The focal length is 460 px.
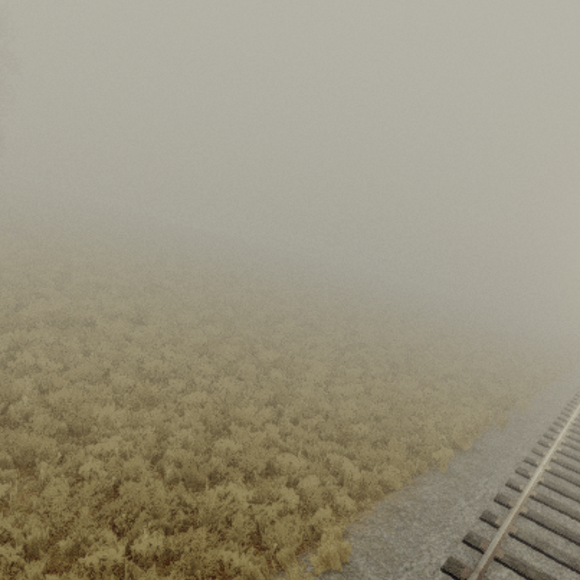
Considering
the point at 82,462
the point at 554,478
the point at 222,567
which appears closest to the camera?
the point at 222,567

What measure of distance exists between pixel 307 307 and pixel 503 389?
1293 centimetres

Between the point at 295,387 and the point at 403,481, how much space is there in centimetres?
522

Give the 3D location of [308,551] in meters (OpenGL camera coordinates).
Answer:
(0.30, -4.22, -6.90)

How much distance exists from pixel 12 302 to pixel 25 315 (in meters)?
1.60

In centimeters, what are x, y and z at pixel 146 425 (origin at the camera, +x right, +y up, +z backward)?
(-299, -290, -974)

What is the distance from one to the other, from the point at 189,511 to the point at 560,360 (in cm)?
3428

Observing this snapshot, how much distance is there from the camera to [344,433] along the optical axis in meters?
11.5

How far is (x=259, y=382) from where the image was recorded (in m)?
14.7

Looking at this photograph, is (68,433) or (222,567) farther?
(68,433)

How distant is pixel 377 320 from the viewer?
3046cm

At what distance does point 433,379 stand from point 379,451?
8423 millimetres

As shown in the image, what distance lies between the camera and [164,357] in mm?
14708

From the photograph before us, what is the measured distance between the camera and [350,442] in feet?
37.3

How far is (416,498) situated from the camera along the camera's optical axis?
28.8 feet

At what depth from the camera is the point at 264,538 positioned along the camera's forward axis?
712 centimetres

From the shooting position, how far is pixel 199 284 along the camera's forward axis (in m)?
27.8

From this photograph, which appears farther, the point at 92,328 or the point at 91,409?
the point at 92,328

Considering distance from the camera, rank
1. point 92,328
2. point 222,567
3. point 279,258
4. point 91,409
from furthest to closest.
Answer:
point 279,258, point 92,328, point 91,409, point 222,567

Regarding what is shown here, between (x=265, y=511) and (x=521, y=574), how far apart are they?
4336mm

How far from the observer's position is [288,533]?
708 cm

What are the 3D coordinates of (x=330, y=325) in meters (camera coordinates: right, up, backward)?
(2.20, -1.99, -24.07)

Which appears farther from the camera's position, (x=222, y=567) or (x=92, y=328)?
(x=92, y=328)
